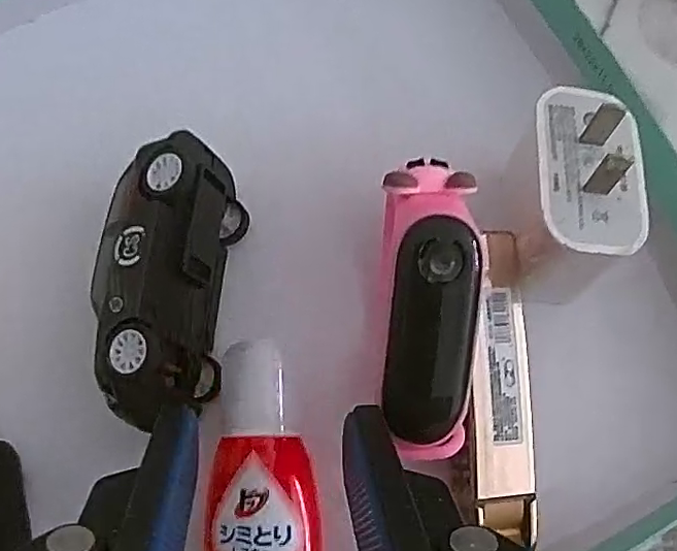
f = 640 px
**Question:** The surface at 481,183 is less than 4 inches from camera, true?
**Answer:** no

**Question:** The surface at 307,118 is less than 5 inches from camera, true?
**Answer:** no

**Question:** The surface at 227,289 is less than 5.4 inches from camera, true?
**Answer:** no

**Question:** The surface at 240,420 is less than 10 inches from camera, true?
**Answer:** yes

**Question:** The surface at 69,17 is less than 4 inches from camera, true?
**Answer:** no

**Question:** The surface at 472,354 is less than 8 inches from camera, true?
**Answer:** yes

